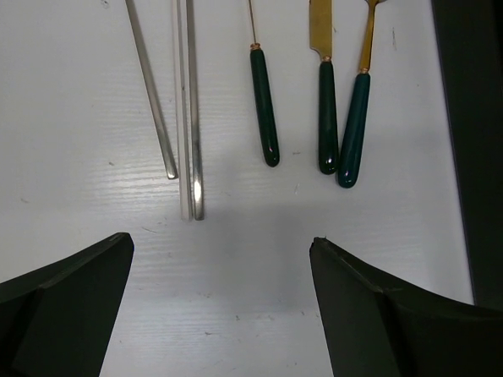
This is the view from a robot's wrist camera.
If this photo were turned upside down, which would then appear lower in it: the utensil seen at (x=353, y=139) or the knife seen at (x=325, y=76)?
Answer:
the knife
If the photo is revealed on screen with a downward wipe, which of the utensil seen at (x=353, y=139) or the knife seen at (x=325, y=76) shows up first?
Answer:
the knife
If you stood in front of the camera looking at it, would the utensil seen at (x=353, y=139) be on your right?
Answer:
no
